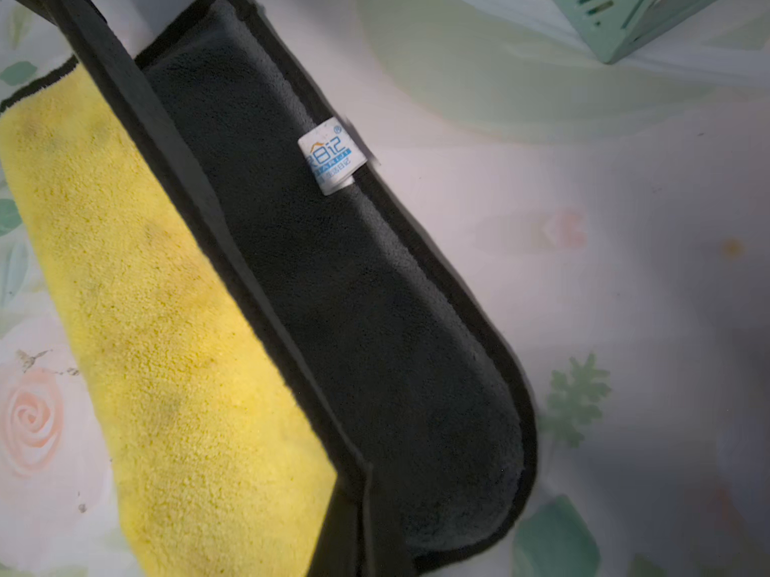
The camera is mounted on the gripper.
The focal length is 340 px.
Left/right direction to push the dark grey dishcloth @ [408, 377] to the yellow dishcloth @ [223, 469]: left.
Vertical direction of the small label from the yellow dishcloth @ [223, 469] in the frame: up
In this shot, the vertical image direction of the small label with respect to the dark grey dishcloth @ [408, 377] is up.
